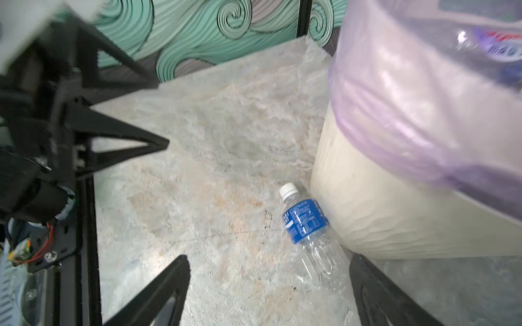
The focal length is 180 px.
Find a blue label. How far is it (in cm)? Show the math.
Pixel: (303, 219)
Opposite edges: (286, 229), (320, 209)
Span in the image = √((320 − 286)² + (229 − 209)²) = 39 px
Physical span ≈ 6.2 cm
Distance = focal length × physical span / span in the image = 180 × 6.2 / 39 = 28.6 cm
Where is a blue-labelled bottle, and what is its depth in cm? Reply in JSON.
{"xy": [323, 257], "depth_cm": 31.2}
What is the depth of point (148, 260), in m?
0.31
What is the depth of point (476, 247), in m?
0.14
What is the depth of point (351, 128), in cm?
15.2
